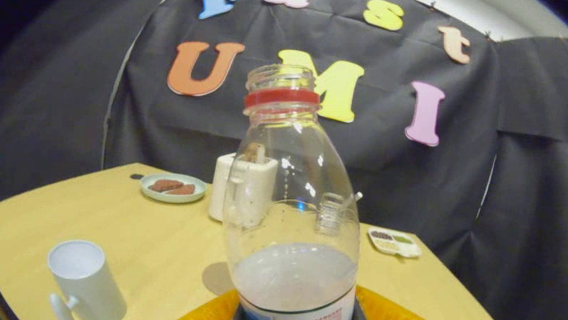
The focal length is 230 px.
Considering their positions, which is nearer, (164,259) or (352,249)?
(352,249)

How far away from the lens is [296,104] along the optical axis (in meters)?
0.099

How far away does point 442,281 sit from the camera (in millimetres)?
358

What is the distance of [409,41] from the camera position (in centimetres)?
81.3

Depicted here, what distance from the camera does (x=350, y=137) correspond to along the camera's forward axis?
0.820 meters

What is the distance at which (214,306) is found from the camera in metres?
0.096

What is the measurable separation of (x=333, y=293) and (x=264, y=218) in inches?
1.88

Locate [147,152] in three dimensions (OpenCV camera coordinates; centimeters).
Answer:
(-59.8, -6.1, 90.5)

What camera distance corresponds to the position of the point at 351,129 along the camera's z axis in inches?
32.32

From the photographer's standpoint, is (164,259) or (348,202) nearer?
(348,202)

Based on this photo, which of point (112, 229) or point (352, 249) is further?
point (112, 229)

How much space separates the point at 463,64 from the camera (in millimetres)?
768

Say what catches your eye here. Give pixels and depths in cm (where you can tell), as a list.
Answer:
- counter (148, 246): 34.1 cm
- bottle (291, 232): 8.4 cm
- wall (477, 168): 75.3 cm
- cup (85, 282)

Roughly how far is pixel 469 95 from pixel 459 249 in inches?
32.01

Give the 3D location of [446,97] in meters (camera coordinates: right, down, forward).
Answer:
(0.660, -0.334, 0.777)

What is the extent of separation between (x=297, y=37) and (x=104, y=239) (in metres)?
1.009

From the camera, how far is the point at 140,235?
37.1 cm

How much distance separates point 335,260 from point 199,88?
3.199 feet
